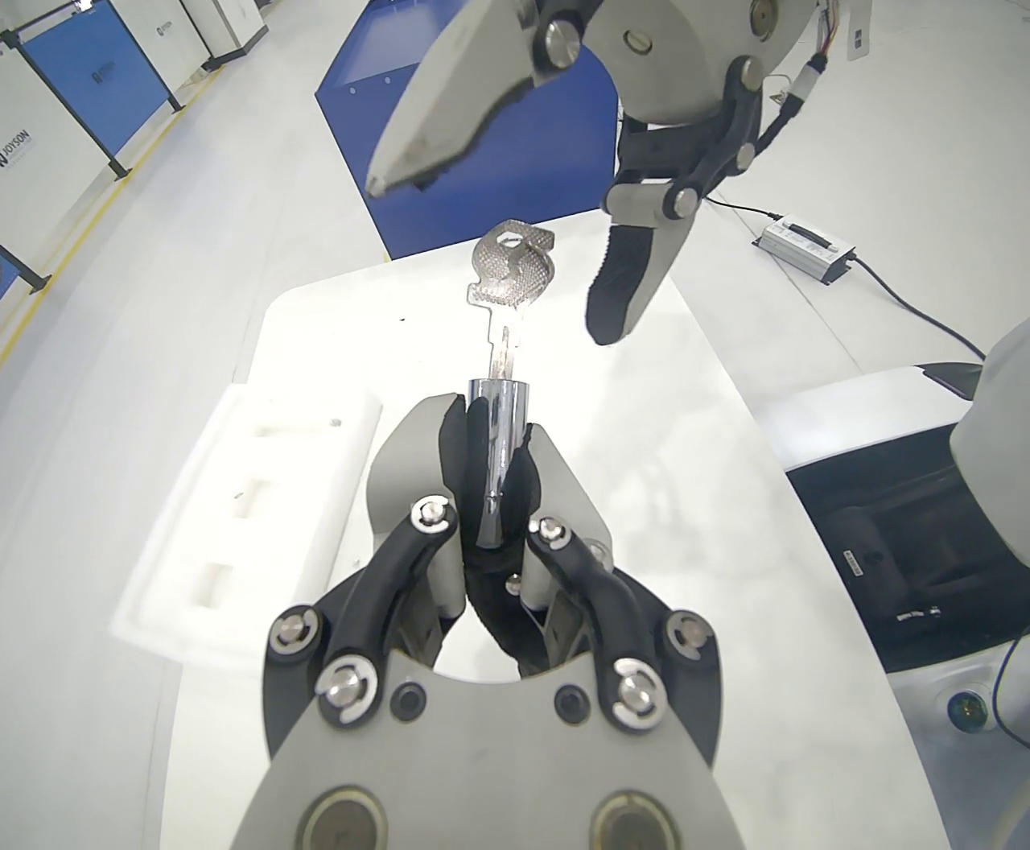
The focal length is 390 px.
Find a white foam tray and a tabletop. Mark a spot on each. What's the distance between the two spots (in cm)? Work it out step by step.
White foam tray: pixel (158, 564), depth ≈ 37.6 cm
Tabletop: pixel (683, 482), depth ≈ 35.9 cm
Difference across the image ≈ 53.0 cm
Depth difference = 37.6 − 35.9 = 1.7 cm
Total distance = √(difference across the image² + depth difference²) = √(53.0² + 1.7²) = 53.0 cm
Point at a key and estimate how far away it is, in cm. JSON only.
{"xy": [510, 274], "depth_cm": 11.6}
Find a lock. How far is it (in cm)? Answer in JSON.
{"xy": [501, 403], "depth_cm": 11.1}
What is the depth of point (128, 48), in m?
3.034
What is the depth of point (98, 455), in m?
1.403
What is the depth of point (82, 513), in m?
1.276
